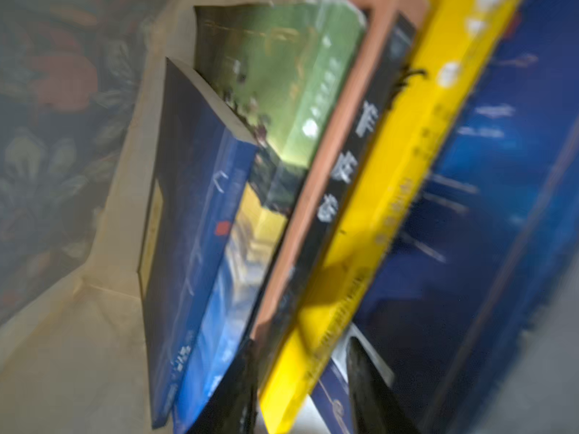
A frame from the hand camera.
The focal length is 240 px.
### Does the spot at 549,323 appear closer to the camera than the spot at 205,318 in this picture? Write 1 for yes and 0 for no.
1

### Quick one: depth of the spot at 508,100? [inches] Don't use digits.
three inches

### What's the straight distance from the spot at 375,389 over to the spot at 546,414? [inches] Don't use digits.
two inches

